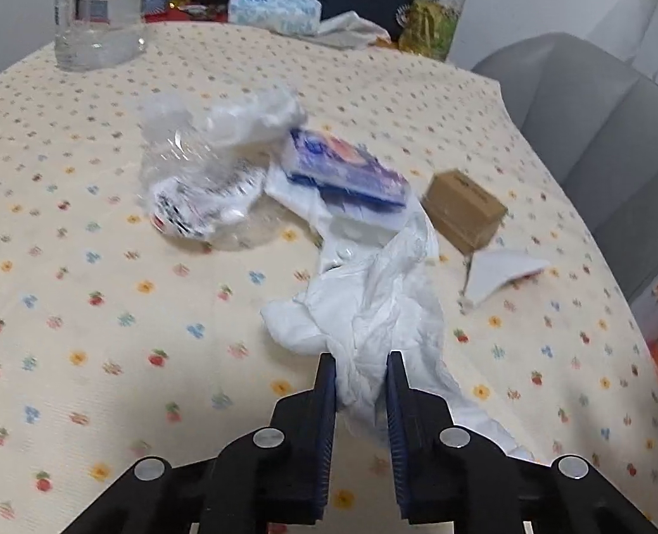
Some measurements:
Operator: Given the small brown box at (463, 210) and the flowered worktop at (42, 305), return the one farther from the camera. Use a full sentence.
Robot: For the small brown box at (463, 210) versus the flowered worktop at (42, 305), the deeper object is the small brown box.
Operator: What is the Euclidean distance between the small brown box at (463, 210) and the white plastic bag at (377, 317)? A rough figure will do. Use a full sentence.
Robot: The Euclidean distance from the small brown box at (463, 210) to the white plastic bag at (377, 317) measures 11 cm.
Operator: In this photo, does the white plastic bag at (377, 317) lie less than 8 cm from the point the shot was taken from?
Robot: No.
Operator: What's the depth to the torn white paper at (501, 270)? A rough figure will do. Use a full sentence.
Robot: Seen from the camera, the torn white paper at (501, 270) lies at a depth of 22 cm.
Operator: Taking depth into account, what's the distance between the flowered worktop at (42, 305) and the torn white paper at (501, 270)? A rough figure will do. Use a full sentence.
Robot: The actual distance between the flowered worktop at (42, 305) and the torn white paper at (501, 270) is close to 25 cm.
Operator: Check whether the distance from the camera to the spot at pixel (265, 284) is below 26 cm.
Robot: Yes.
